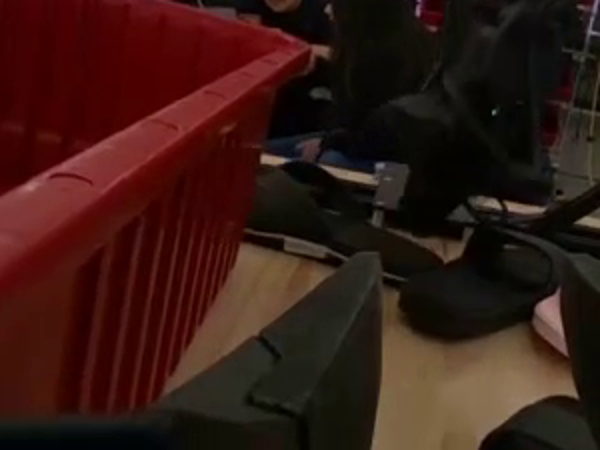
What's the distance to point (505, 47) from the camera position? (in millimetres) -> 484 mm
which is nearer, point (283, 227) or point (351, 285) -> Point (351, 285)
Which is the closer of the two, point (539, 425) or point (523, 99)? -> Point (539, 425)
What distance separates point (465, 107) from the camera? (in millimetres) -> 531 mm
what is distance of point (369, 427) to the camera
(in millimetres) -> 94 mm
